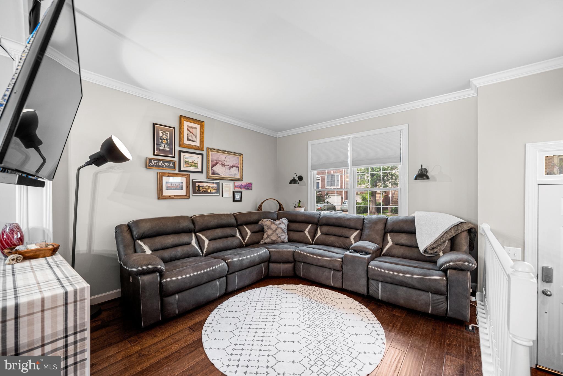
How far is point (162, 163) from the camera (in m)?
3.183
